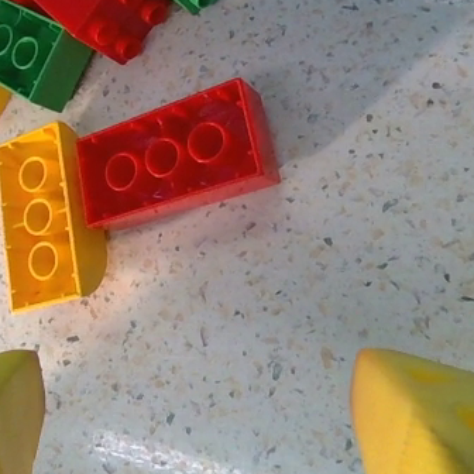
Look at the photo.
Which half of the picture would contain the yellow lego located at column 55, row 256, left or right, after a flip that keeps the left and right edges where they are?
left

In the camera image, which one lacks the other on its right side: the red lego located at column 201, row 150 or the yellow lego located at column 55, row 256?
the red lego

